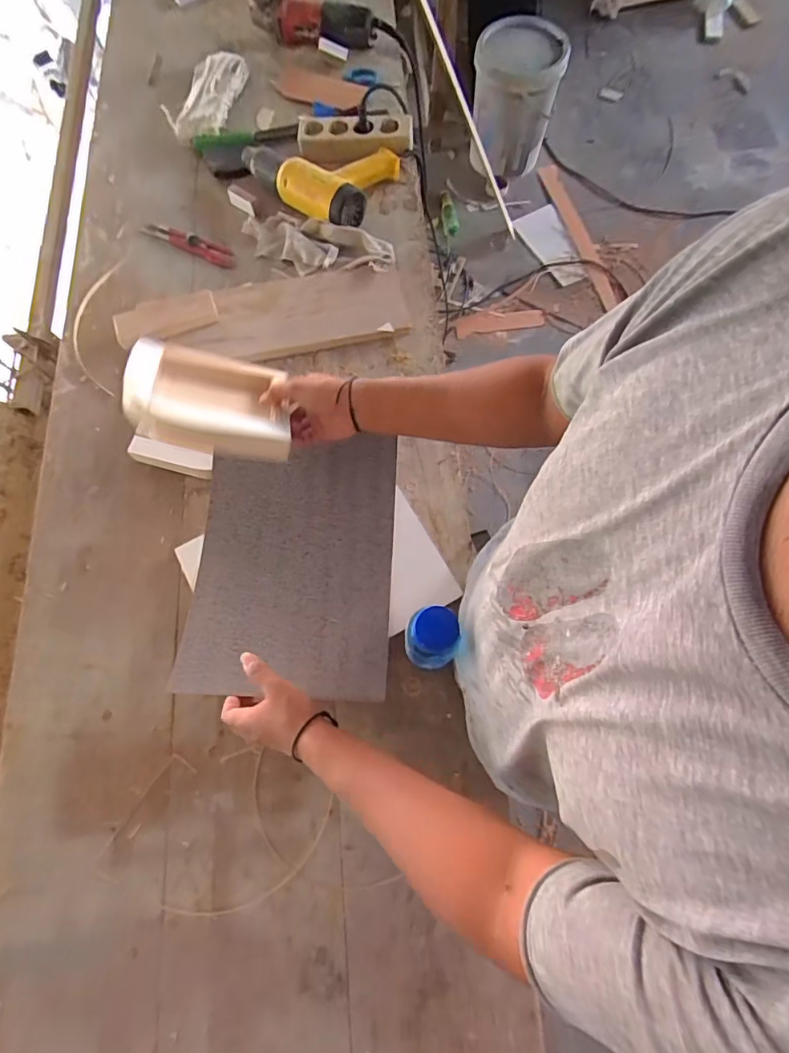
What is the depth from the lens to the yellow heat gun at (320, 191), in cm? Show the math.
Edge pixels: (243, 163), (400, 167)
Real span across the line of sight: about 26.1 cm
Apparent span = sqrt((400 - 243)^2 + (167 - 163)^2) = 157 px
Focal length: about 500 px
Distance from the camera = focal length * real span / apparent span = 500 * 26.1 / 157 = 83.1 cm
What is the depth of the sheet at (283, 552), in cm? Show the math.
Edge pixels: (323, 444), (323, 700)
Real span across the line of sight: about 33.1 cm
Apparent span = 700 - 444 = 256 px
Distance from the camera = focal length * real span / apparent span = 500 * 33.1 / 256 = 64.6 cm
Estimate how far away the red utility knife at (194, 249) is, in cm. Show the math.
Edge pixels: (145, 226), (235, 265)
Real span across the line of sight: about 16.4 cm
Apparent span = sqrt((235 - 145)^2 + (265 - 226)^2) = 98 px
Distance from the camera = focal length * real span / apparent span = 500 * 16.4 / 98 = 83.7 cm
